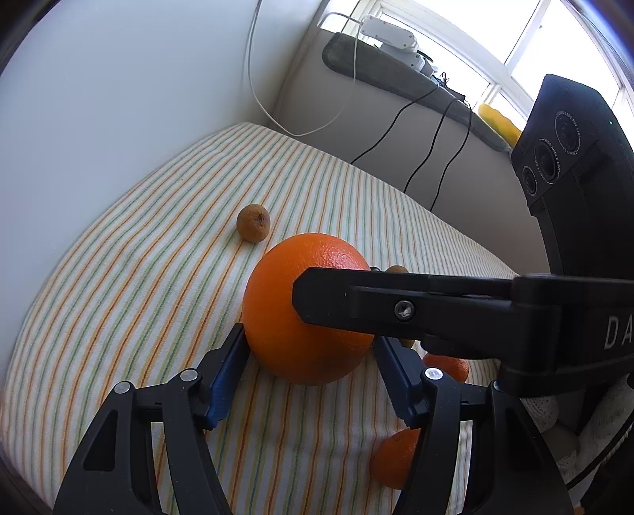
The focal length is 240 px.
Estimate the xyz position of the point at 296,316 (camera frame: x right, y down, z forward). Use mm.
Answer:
(-6, 21, 92)

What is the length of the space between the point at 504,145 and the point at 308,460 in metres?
0.59

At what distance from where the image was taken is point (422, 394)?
0.216ft

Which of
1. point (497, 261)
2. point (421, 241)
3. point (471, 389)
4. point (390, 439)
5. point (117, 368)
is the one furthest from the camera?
point (497, 261)

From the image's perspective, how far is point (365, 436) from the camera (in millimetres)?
109

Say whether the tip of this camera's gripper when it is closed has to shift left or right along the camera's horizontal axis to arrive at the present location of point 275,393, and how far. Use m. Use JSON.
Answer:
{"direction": "left", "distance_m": 0.019}

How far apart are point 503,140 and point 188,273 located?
1.923 feet

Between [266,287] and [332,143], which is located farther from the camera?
[332,143]

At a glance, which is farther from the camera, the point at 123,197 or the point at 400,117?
the point at 400,117

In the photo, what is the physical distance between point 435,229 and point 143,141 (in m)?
0.35

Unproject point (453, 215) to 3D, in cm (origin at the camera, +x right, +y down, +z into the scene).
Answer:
(33.2, -11.0, 49.7)

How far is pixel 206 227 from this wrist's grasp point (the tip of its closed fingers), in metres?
0.10

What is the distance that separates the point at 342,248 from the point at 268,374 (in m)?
0.08

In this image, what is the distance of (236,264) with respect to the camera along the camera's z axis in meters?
0.15

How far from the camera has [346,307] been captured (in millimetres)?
74

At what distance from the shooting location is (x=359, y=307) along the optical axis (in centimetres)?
7.0

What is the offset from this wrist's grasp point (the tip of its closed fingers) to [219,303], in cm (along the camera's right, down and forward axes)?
(-5.4, -1.1, 0.2)

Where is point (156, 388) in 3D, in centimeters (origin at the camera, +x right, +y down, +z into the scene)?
(-5.5, 4.5, 6.4)

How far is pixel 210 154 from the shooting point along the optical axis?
0.22 metres

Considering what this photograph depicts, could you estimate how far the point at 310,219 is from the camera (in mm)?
213

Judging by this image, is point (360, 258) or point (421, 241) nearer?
point (360, 258)

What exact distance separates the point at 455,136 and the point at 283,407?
1.656ft

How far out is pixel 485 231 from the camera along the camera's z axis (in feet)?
1.64

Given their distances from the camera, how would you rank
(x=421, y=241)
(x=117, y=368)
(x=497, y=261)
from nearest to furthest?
(x=117, y=368) → (x=421, y=241) → (x=497, y=261)

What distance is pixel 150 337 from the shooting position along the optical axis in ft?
0.33

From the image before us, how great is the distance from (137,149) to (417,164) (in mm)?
464

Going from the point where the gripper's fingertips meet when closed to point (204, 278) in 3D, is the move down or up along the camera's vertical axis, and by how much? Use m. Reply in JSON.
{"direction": "up", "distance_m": 0.025}
